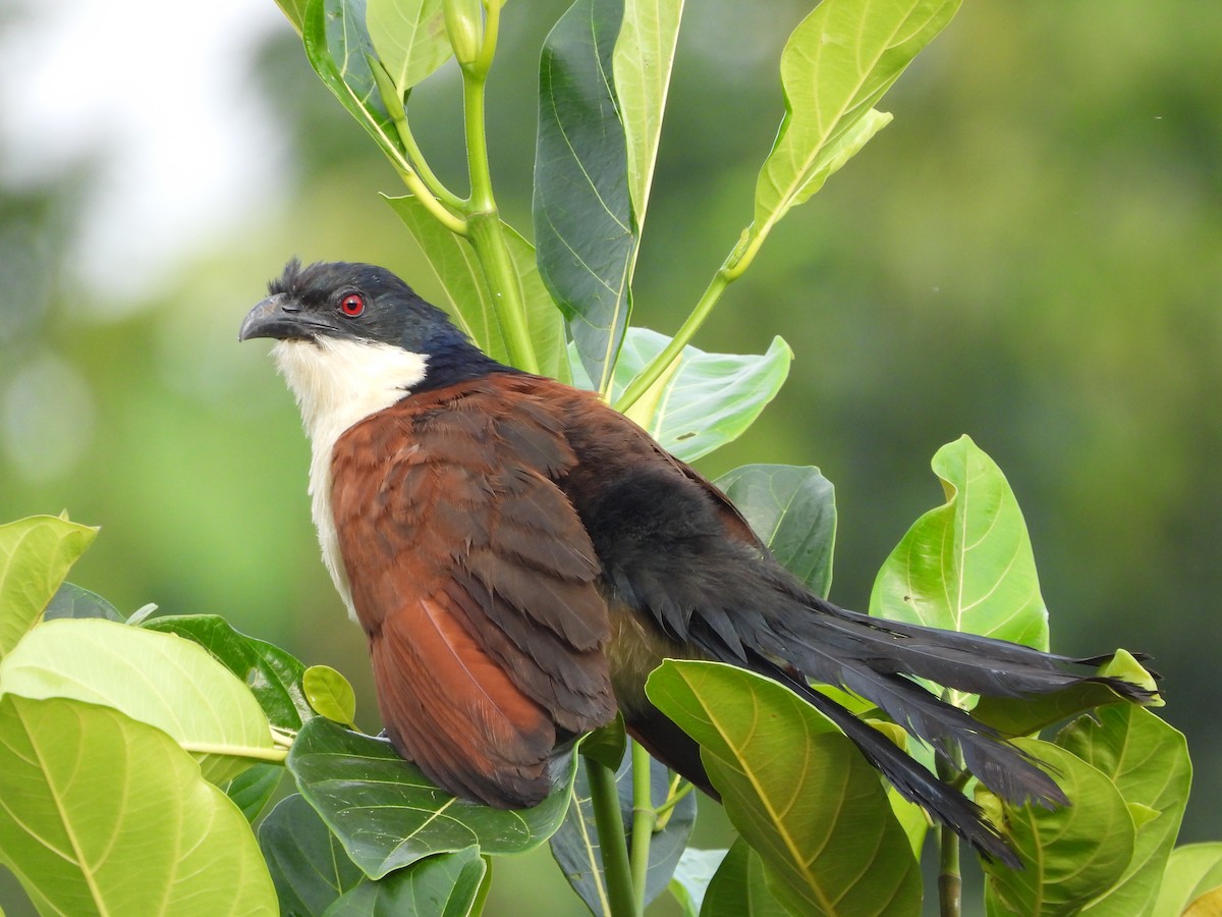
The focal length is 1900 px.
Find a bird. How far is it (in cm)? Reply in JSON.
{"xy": [580, 571], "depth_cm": 77.2}
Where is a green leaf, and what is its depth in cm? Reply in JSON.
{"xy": [407, 803], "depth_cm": 67.9}
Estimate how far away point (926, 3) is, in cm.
72.3
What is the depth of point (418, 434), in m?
0.850
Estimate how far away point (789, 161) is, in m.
0.762
